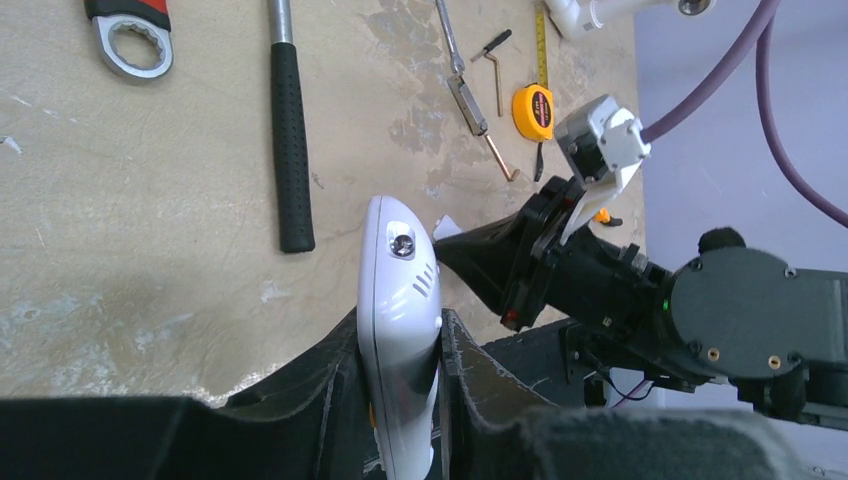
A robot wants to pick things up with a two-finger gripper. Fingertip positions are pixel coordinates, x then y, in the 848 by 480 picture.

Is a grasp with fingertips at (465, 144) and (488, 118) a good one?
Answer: Yes

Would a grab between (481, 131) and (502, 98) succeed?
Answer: No

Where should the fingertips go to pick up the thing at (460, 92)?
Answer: [[450, 122], [481, 94]]

